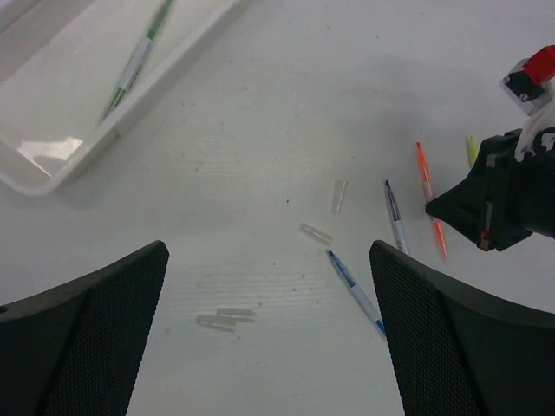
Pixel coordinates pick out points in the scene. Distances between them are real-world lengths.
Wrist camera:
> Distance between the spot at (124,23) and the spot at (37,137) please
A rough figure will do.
Best guess: 12 cm.
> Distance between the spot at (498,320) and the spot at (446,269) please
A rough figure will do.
Best guess: 37 cm.
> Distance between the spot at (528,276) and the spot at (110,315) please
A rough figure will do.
Best guess: 52 cm.
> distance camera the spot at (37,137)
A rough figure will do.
It's about 26 cm away.
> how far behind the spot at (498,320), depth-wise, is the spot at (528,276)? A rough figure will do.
My estimate is 38 cm.
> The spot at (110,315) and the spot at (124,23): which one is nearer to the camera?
The nearer one is the spot at (110,315).
